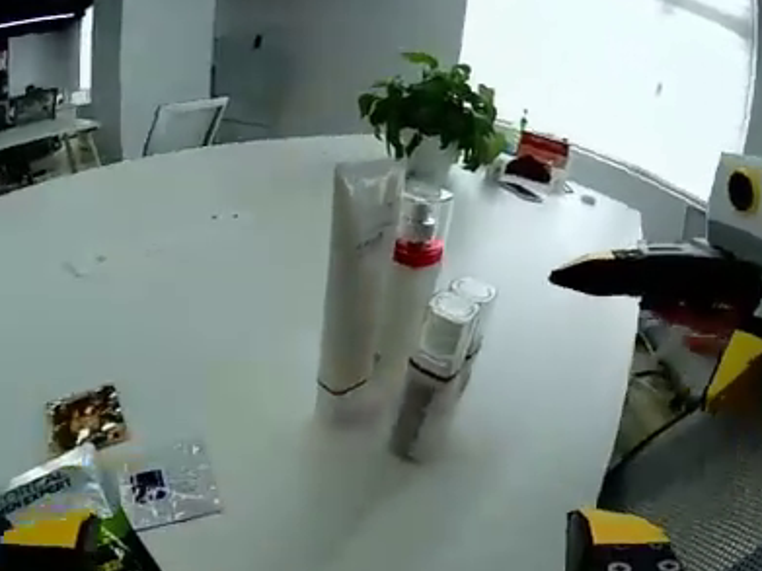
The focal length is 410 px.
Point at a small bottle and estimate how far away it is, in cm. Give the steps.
Location: (429, 392)
Opposite edges: (406, 370), (457, 382)
Span in the image = √((457 - 406)² + (382 - 370)²) = 52 px
True span ≈ 3.2 cm
Distance from the camera = focal length × true span / span in the image = 410 × 3.2 / 52 = 25.2 cm
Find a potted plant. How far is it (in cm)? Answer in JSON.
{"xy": [435, 119], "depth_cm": 88.0}
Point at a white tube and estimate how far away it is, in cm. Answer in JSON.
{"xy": [365, 186], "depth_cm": 20.9}
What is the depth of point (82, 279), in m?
0.445
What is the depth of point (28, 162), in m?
2.362
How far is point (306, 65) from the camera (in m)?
2.722
